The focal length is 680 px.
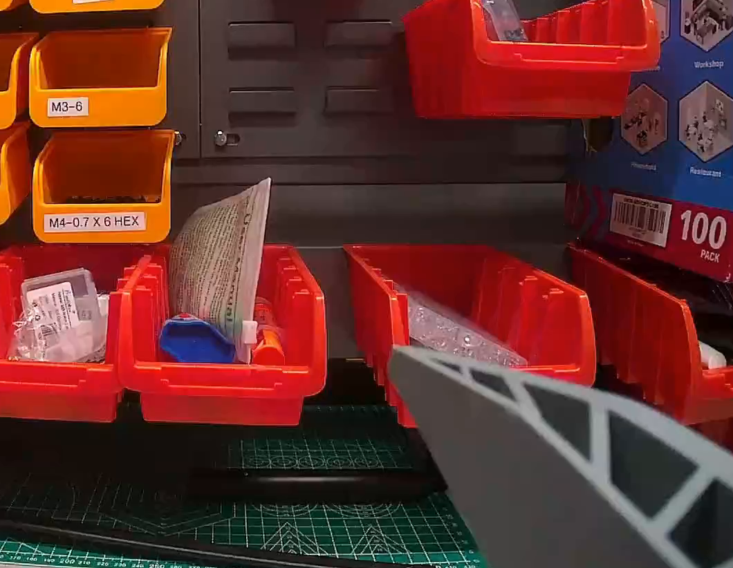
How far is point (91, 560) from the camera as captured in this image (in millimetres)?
361

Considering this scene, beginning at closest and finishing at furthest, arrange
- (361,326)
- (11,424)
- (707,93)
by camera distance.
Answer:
(707,93) < (361,326) < (11,424)

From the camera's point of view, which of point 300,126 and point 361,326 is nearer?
point 361,326

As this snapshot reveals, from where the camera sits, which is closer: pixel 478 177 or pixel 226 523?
pixel 226 523

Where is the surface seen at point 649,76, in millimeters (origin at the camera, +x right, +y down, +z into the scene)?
(175, -122, 429)

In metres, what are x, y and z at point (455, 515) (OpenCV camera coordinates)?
(0.058, 0.145, 0.458)

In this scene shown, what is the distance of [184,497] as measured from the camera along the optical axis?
1.450ft

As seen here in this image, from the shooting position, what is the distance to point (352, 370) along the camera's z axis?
0.550 meters

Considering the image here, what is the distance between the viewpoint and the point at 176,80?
48.0 centimetres

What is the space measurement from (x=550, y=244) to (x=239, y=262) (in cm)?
27.5

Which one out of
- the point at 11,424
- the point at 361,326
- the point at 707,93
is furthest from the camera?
the point at 11,424

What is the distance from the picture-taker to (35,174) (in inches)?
15.81

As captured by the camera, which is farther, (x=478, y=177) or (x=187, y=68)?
(x=478, y=177)

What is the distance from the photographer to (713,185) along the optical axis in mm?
389

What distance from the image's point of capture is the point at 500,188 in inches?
21.42

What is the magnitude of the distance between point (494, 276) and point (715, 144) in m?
0.151

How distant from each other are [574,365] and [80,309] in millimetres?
282

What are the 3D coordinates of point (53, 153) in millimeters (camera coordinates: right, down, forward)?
(-206, -85, 423)

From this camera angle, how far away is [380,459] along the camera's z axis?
50.4 cm

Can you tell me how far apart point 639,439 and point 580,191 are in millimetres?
464

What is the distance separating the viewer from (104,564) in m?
0.361

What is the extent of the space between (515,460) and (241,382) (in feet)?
0.869

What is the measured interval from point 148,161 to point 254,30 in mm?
128
